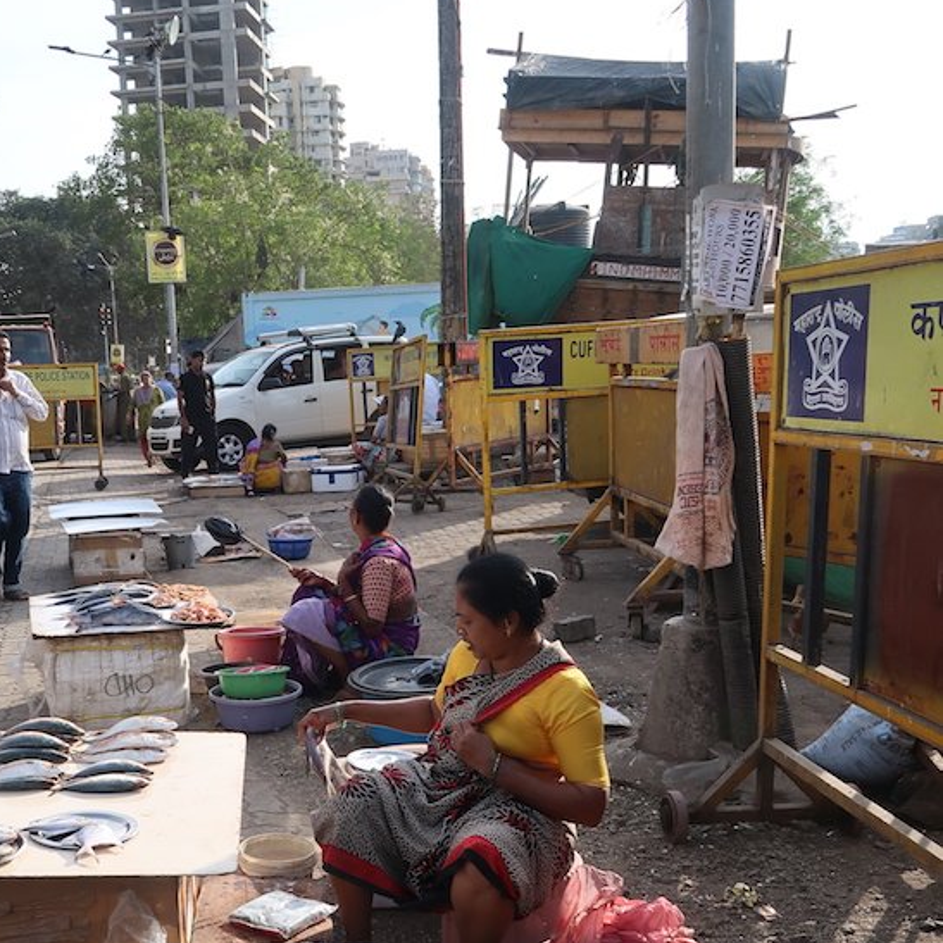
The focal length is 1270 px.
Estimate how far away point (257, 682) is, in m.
6.406
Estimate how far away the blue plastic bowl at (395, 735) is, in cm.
597.3
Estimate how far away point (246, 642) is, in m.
6.895
